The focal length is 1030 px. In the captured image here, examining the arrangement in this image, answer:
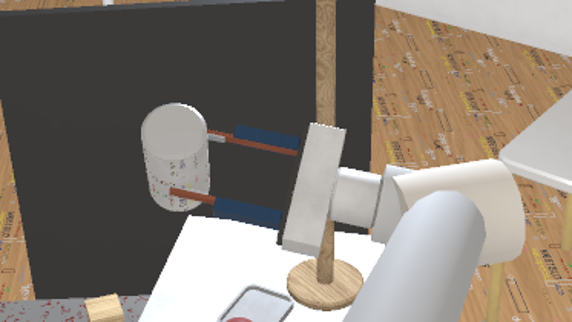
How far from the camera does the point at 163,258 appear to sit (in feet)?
5.691

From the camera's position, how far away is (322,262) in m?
1.405

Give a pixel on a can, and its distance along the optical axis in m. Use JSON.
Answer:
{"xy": [175, 154], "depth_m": 1.003}

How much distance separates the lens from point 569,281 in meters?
2.589

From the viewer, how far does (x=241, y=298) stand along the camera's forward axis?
1417mm

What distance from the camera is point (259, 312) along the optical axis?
139.3 cm

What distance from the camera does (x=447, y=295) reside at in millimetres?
806

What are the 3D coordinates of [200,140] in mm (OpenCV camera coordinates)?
(-84, -20, 1012)

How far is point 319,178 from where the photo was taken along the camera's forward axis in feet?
3.443

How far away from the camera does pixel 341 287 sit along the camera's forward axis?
1.419 m

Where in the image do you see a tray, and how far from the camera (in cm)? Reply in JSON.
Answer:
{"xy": [259, 308], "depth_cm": 139.8}

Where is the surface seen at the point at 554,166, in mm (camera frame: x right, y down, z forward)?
(543, 10, 2172)
